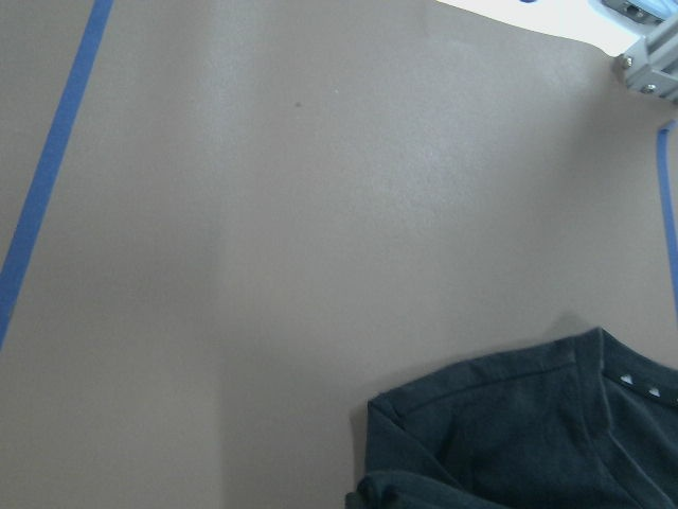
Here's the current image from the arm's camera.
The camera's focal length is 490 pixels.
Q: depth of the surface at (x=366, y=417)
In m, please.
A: around 0.255 m
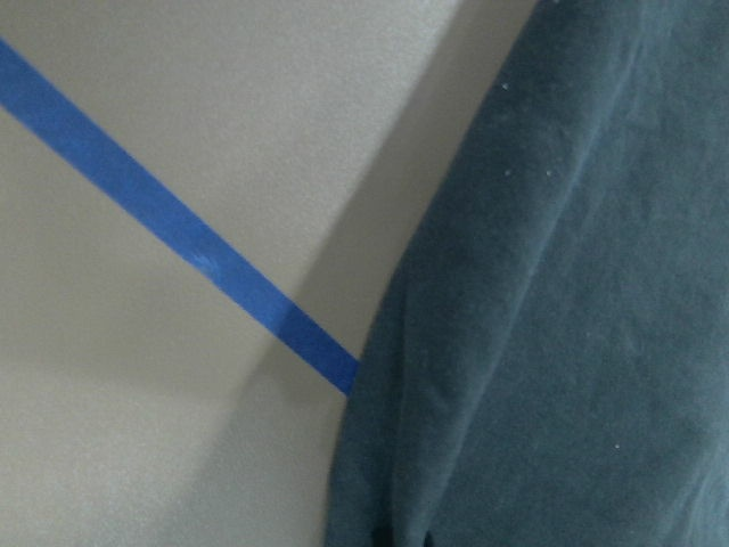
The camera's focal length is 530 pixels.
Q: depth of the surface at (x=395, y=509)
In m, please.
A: around 0.144 m
